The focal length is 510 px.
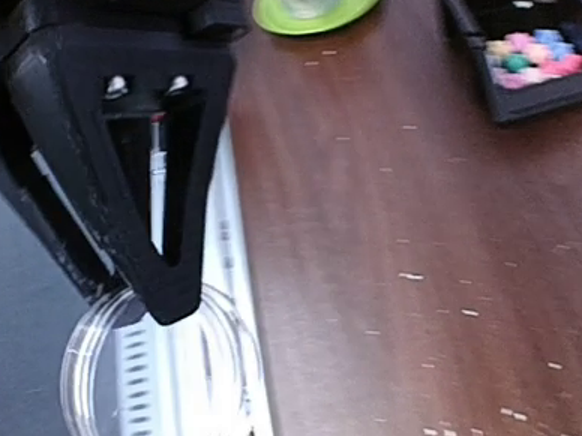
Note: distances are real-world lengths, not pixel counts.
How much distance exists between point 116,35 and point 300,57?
0.448 meters

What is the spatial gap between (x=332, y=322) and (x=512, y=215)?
0.161 metres

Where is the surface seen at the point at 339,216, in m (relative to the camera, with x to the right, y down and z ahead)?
(0.040, -0.001, 0.420)

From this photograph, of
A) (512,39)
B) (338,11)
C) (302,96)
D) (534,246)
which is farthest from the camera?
(338,11)

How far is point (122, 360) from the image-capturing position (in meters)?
0.414

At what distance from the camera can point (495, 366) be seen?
1.043 ft

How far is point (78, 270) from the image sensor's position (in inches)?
5.27

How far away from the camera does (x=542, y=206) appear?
0.362 meters

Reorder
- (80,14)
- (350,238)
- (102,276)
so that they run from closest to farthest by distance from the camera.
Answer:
1. (80,14)
2. (102,276)
3. (350,238)

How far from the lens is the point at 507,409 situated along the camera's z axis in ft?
0.987

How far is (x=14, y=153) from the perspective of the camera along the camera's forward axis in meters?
0.126

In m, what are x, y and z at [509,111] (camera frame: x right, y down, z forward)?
(0.172, -0.084, 0.371)

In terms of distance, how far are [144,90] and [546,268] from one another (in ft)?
1.039

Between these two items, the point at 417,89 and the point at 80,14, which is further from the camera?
the point at 417,89

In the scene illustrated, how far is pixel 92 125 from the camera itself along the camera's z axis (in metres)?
0.108

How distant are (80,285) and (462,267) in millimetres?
294

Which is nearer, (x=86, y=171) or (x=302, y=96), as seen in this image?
(x=86, y=171)

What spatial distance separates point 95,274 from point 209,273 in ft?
0.985

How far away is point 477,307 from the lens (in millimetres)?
343

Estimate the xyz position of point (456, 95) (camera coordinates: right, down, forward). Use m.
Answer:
(0.152, -0.112, 0.442)

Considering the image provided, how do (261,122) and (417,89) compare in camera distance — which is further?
(261,122)

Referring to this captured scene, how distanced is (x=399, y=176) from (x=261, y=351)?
182mm

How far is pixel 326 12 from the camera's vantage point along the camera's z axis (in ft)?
1.782
